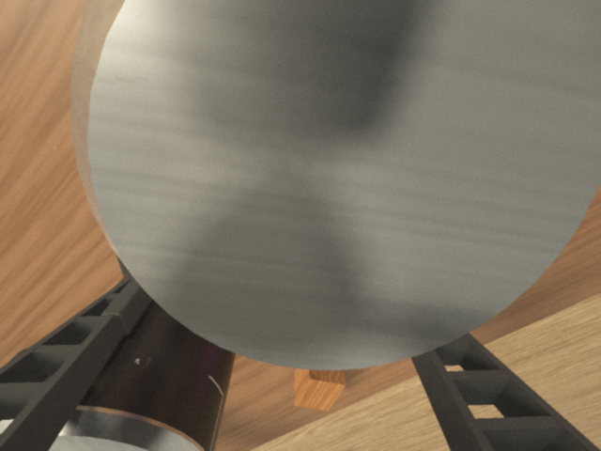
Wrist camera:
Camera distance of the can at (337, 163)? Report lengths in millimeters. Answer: 22 millimeters
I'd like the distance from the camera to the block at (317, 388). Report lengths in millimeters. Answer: 218 millimeters
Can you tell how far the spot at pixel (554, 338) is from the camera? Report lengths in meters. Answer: 1.424 meters
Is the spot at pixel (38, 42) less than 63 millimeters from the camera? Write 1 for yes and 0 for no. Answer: 0
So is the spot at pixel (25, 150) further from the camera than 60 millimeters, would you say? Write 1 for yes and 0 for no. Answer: 1
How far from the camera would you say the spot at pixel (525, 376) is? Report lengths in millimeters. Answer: 1588 millimeters
